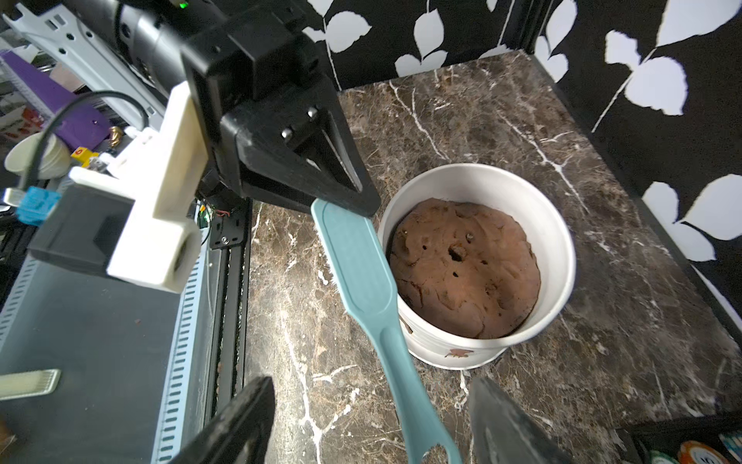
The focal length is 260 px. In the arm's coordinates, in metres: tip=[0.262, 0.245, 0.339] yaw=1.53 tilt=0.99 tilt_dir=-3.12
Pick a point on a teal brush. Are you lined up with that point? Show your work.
Teal brush: pixel (361, 273)
Going straight down, the gripper lands at: (389, 396)
Gap right in the picture: about -0.007 m
Gap up in the picture: about 0.055 m
Picture right, in the arm's axes = (cos(yaw), sin(yaw)) = (cos(1.53), sin(1.53)) = (0.041, 0.999)
Picture up, in the arm's axes = (-sin(yaw), cos(yaw)) = (-0.999, 0.041)
Move = gap right * picture right + gap up * picture up = -0.007 * (0.041, 0.999) + 0.055 * (-0.999, 0.041) = (-0.055, -0.005) m
Goal = tip + move = (0.262, 0.245) + (-0.055, -0.005) = (0.207, 0.240) m
Distance to move = sqrt((-0.055)^2 + (-0.005)^2) = 0.055 m
Lined up (within 0.02 m)? 0.055 >= 0.02, so no
